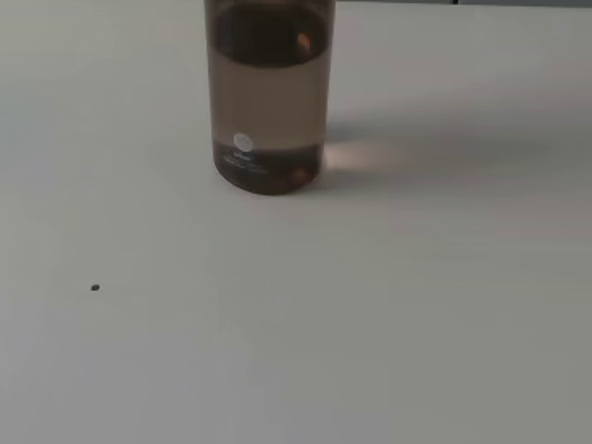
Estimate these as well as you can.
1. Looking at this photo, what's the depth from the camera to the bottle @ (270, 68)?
47.3 cm.
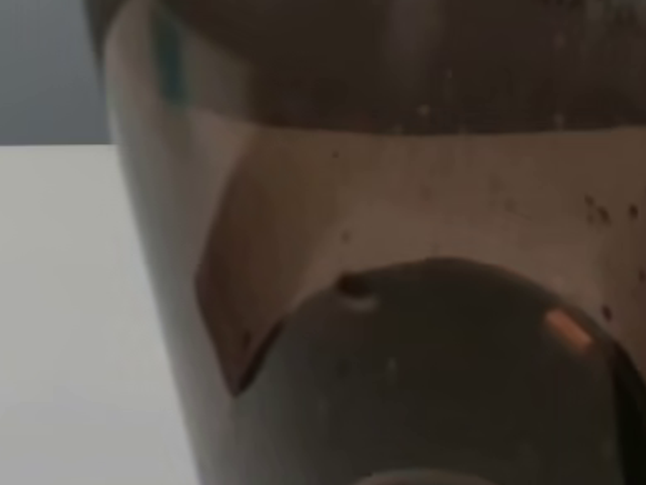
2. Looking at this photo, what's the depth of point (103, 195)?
35.0 cm.
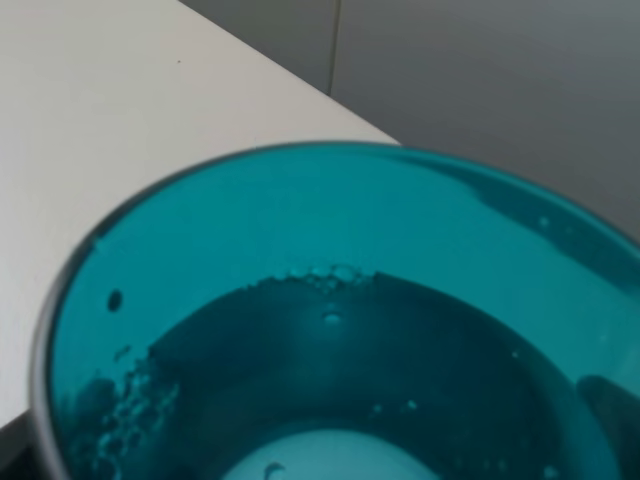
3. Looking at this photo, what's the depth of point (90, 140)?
26.8 cm.
